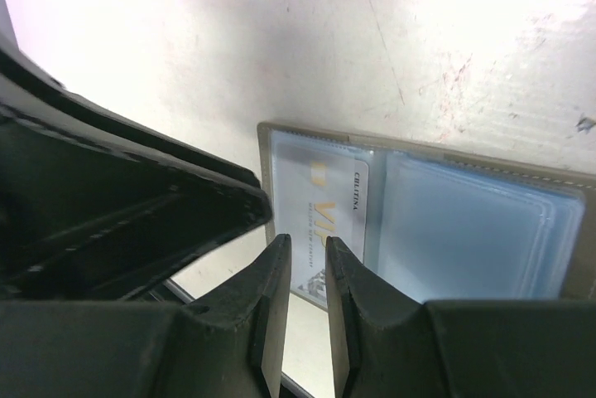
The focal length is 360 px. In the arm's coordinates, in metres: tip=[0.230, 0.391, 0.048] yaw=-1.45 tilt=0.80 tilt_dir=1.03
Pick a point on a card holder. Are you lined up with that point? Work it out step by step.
Card holder: pixel (476, 227)
Where the gripper would land, going straight down: (346, 217)
Error right in the picture ≈ 0.057 m
Error up in the picture ≈ 0.017 m (measured parallel to the ground, though from here the point appears below the landing spot)
Picture right, in the arm's axes = (cos(yaw), sin(yaw)) = (cos(-1.45), sin(-1.45)) = (0.121, -0.993)
Picture up, in the arm's axes = (-sin(yaw), cos(yaw)) = (0.993, 0.121)
Move = error right · picture right + error up · picture up = 0.057 · (0.121, -0.993) + 0.017 · (0.993, 0.121) = (0.024, -0.055) m
Target = tip + move = (0.230, 0.391) + (0.024, -0.055) = (0.254, 0.336) m
Distance to move = √(0.024² + (-0.055)²) = 0.060 m
Lined up (within 0.02 m)? 0.060 ≥ 0.02, so no
